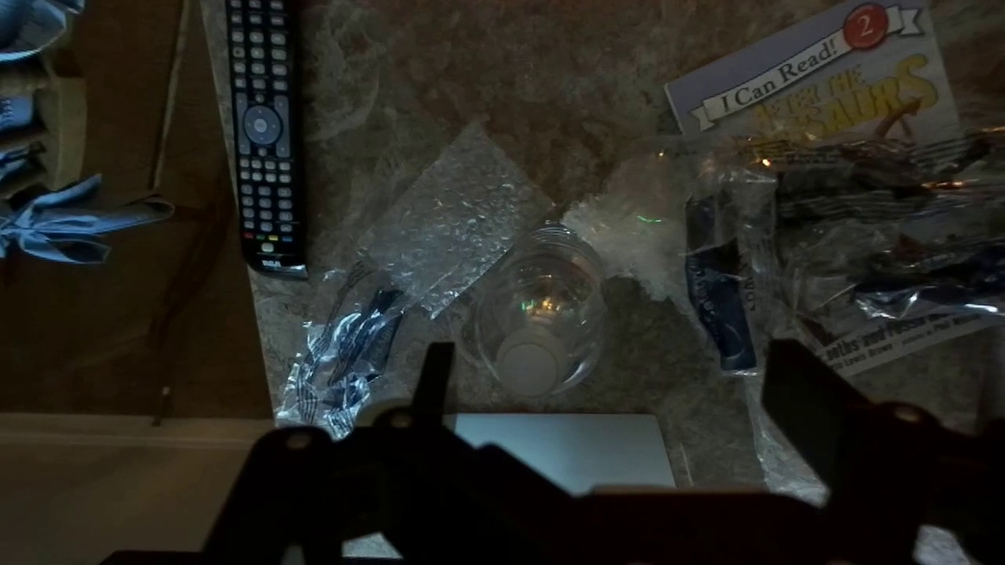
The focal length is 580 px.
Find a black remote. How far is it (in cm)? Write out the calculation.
Pixel: (262, 126)
Edges: (234, 140), (299, 138)
Size in pixels = √((299 − 234)² + (140 − 138)²) = 65 px
True size ≈ 4.6 cm
Depth = focal length × true size / size in pixels = 580 × 4.6 / 65 = 41.0 cm
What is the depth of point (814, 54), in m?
0.357
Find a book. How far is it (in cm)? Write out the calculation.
Pixel: (816, 79)
Edges: (685, 74), (945, 70)
Size in pixels = √((945 − 685)² + (74 − 70)²) = 260 px
True size ≈ 15.4 cm
Depth = focal length × true size / size in pixels = 580 × 15.4 / 260 = 34.4 cm
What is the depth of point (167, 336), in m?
1.174
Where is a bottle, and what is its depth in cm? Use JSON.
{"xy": [542, 315], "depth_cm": 26.0}
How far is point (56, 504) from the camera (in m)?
1.006
